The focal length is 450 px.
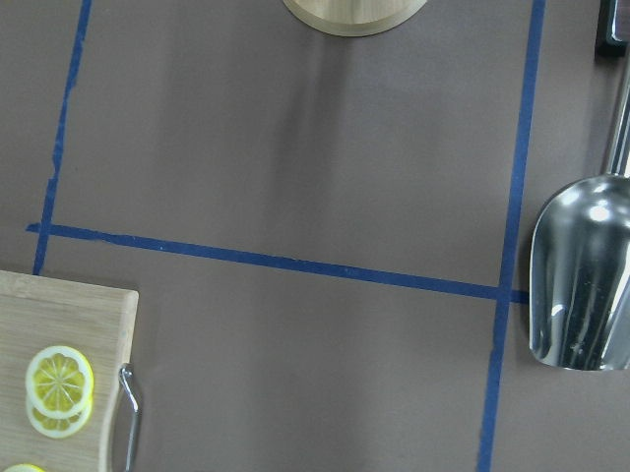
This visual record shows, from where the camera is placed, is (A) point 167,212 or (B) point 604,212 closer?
(B) point 604,212

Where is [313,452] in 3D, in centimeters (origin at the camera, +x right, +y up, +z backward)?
(-0.2, -17.8, -37.1)

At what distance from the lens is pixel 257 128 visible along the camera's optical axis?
39.6cm

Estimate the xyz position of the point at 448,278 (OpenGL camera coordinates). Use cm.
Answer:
(10.7, -3.6, -36.8)

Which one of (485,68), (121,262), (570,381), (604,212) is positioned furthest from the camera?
(121,262)

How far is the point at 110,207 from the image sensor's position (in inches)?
16.00

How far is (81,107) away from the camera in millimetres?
417

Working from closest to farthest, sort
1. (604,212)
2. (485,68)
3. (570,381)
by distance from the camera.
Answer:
(604,212) < (570,381) < (485,68)

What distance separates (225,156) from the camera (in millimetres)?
397

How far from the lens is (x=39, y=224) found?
1.355 feet

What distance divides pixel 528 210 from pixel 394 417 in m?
0.20

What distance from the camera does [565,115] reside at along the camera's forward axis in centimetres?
36.6

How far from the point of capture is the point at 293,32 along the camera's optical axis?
398 mm

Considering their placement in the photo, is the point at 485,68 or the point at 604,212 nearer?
the point at 604,212

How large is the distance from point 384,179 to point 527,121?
12.4 centimetres

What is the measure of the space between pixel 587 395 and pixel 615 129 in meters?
0.20

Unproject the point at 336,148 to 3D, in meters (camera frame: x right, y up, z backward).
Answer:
(0.017, 0.073, -0.386)

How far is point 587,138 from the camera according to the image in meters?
0.36

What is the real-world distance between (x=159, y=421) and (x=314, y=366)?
0.464 feet

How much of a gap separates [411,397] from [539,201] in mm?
188

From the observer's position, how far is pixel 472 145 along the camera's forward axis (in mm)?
373
